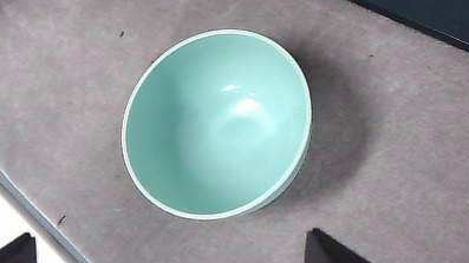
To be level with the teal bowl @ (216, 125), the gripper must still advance 23.9 centimetres.
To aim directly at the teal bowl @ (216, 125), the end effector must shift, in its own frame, down.
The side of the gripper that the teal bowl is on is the right.
